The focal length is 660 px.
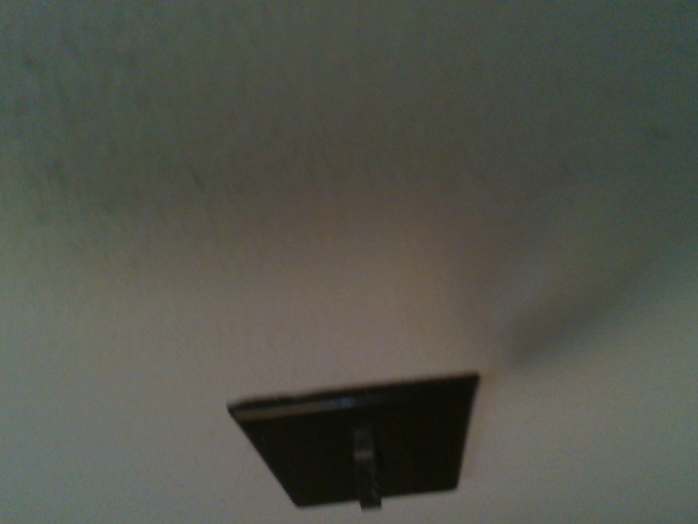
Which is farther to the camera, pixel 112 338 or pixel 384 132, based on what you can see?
pixel 112 338

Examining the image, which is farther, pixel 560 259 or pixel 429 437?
pixel 429 437

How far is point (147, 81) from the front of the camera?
0.340ft

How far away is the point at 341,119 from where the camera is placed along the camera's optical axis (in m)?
0.111

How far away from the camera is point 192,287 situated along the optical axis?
144mm

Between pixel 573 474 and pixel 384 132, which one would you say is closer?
pixel 384 132

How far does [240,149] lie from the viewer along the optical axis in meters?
0.115

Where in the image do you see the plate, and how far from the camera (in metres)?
[420,431], 0.203 metres

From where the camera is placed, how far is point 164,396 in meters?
0.181

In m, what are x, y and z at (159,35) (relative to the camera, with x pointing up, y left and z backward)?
(0.032, 0.028, -0.098)

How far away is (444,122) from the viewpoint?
113mm

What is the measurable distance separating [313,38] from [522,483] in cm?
21.5

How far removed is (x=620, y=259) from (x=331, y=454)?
11.3cm

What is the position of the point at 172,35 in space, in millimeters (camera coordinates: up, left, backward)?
(33, 26, -98)

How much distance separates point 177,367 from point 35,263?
0.158 ft

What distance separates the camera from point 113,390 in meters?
0.176

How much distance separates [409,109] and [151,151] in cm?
4.5

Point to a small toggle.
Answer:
[366,478]

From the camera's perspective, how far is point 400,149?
11.7 centimetres
